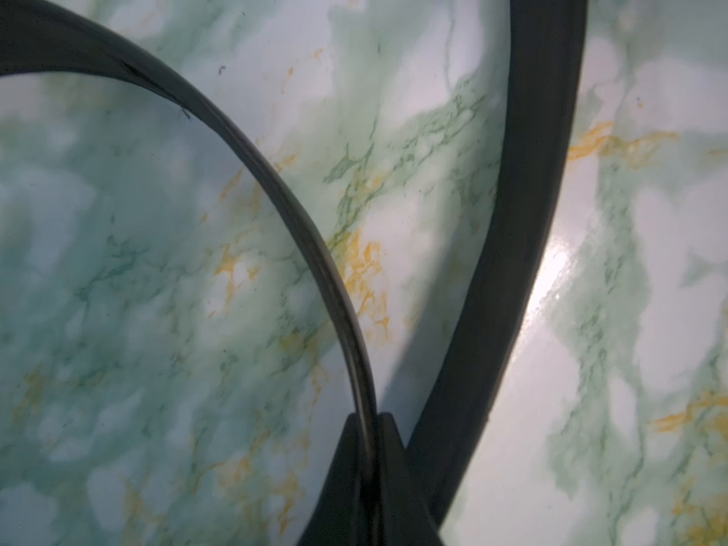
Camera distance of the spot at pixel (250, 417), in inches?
About 4.7 in
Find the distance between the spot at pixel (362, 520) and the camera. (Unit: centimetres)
About 6.4 cm
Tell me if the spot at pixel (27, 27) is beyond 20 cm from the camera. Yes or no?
No
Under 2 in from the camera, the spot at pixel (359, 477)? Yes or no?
No
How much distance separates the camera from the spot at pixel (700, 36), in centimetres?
About 11.3 cm
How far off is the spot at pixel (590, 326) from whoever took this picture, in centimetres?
About 11.8 cm
